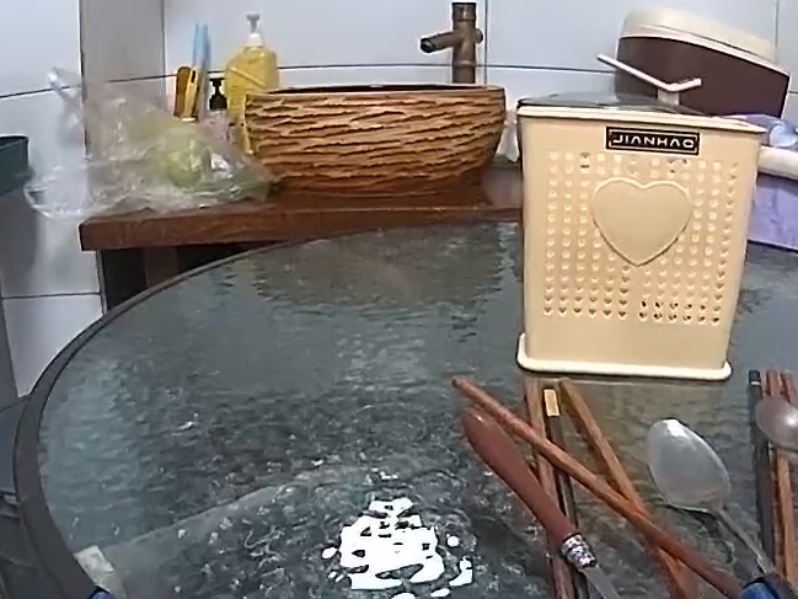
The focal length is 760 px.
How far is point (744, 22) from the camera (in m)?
1.292
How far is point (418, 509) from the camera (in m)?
0.323
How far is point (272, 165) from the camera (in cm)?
100.3
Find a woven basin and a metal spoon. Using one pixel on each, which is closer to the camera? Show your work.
Woven basin: pixel (342, 138), depth ≈ 93.4 cm
Metal spoon: pixel (778, 421), depth ≈ 35.1 cm
Depths: 35.1 < 93.4
Closer to the camera: metal spoon
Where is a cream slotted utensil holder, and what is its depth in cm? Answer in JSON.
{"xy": [635, 198], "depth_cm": 40.8}
